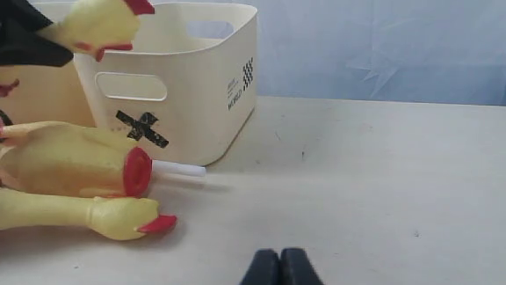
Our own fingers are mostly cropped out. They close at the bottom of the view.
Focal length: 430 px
How much does the wrist need to advance for the fingertips to be even with the chicken located at column 102, row 22 in m?
Answer: 0.284
Determine the lateral and vertical displacement of the end effector required to align it with the chicken located at column 102, row 22 in the gripper frame. (in m)
Answer: left by 0.145, up by 0.056
